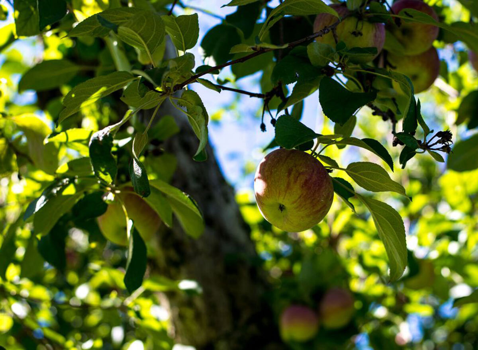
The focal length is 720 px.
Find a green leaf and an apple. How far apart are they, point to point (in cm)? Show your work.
Green leaf: at (389, 233), depth ≈ 61.4 cm
Apple: at (293, 190), depth ≈ 60.3 cm
Difference in the image plane ≈ 9.1 cm
Depth difference = 61.4 − 60.3 = 1.1 cm
Total distance = √(difference in the image plane² + depth difference²) = √(9.1² + 1.1²) = 9.2 cm
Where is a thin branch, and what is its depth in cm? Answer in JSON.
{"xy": [257, 53], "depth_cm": 59.0}
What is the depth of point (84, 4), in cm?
75.4
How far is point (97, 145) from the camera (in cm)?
57.4
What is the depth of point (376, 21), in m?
0.655
